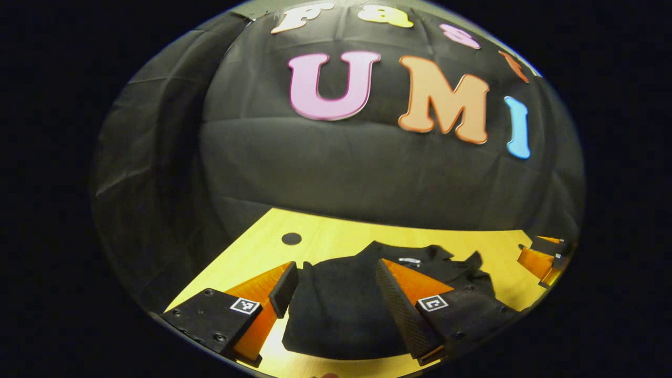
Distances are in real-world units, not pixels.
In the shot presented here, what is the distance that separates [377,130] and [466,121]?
11.63 inches

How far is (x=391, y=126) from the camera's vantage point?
40.4 centimetres

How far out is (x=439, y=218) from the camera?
0.487 metres

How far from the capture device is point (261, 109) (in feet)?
1.498

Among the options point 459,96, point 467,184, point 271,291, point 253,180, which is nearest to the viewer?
point 271,291

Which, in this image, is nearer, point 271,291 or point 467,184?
point 271,291

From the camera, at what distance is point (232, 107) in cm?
46.6

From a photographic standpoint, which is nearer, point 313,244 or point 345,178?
point 313,244

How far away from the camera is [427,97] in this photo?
1.135ft

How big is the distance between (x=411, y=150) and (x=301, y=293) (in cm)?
46.2

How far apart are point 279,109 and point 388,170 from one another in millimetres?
401

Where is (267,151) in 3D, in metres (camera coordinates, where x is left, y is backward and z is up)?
(0.221, -0.493, 0.145)

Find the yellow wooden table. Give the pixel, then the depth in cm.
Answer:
[336,236], 41.5 cm

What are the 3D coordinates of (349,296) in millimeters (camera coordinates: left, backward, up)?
(-23, -224, -199)

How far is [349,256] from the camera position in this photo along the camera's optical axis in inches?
12.78

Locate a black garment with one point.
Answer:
[340,305]

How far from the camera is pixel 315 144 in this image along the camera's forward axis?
45.9 centimetres

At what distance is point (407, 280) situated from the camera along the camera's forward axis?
99 mm

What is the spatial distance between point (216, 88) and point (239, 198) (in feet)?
1.913
